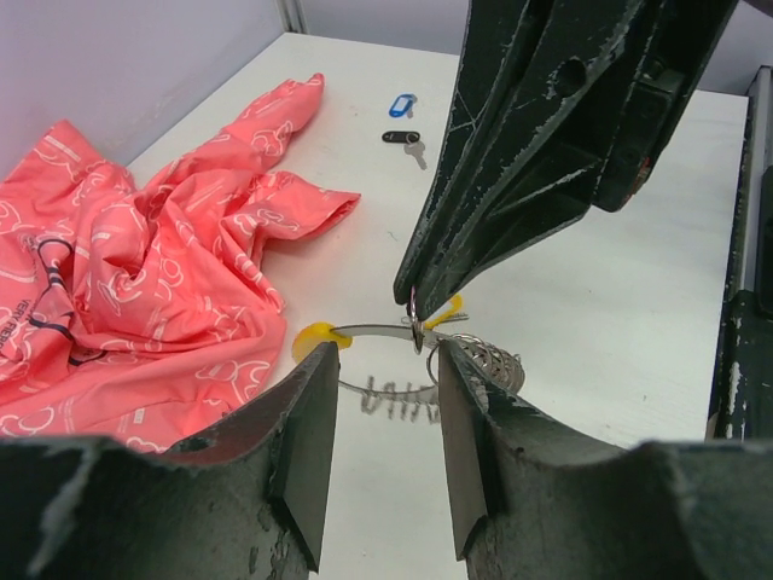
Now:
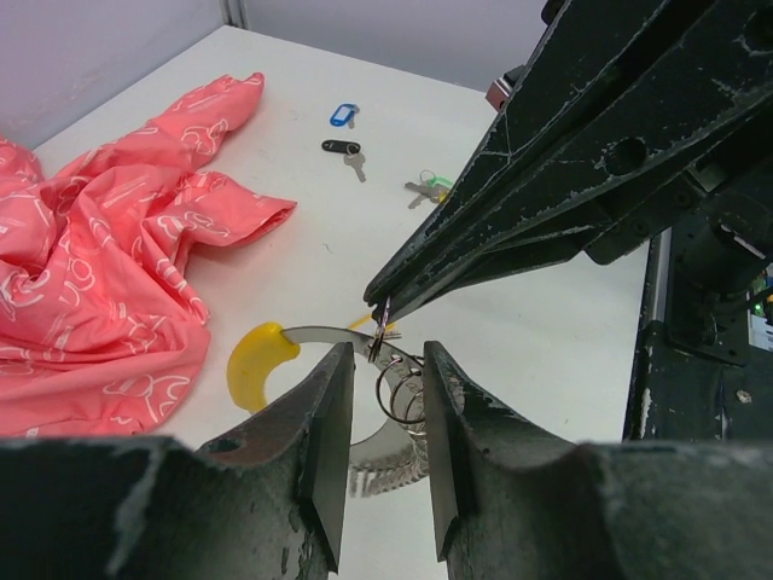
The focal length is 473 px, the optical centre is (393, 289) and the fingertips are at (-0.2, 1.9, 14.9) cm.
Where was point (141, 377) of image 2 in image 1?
[227, 363]
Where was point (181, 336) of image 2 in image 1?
[260, 324]
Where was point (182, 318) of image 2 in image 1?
[260, 307]
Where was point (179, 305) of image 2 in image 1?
[257, 295]
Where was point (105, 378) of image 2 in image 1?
[197, 364]
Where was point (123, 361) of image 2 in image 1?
[211, 349]
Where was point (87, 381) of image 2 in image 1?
[182, 366]
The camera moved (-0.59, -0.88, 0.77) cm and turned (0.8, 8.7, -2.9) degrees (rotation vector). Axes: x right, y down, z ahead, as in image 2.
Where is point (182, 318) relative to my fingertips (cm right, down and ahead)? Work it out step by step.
Match in image 1: (260, 307)
Lens distortion: small
With the camera's turn undone = (260, 307) rotated by (-0.8, -8.7, 2.9) degrees = (177, 306)
Shift in y = 306 − 318 = -12 px
Pixels from centre = 306 − 289 = 17 px
Depth = (focal length × move down − pixels from centre × move ahead) ÷ shift = (473 × (-0.88) − 17 × 0.77) ÷ (-12) = (-416.24 − 13.09) ÷ (-12) = -429.33 ÷ (-12) = 35.8 cm
Right of the camera = (x − centre x) × depth ÷ focal length = (182 − 393) × 35.8 ÷ 473 = -16.0 cm
Down from the camera = (y − centre y) × depth ÷ focal length = (318 − 289) × 35.8 ÷ 473 = 2.2 cm
From the fingertips = (right, down, depth) − fingertips = (-16.0, 2.2, 35.8) − (-0.2, 1.9, 14.9) = (-15.8, 0.3, 20.9) cm
If I closed now, would that point be between the fingertips? no
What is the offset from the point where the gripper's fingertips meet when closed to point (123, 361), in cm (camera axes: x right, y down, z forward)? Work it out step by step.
Match in image 1: (211, 349)
Lens distortion: small, but the parallax is too slight for a reliable depth
Depth by eye ≈ 32.6 cm
Right of the camera ≈ -18.8 cm
Down from the camera ≈ 5.1 cm
From the fingertips = (right, down, depth) − fingertips = (-18.8, 5.1, 32.6) − (-0.2, 1.9, 14.9) = (-18.6, 3.2, 17.7) cm
If I closed now, would that point be between the fingertips? no
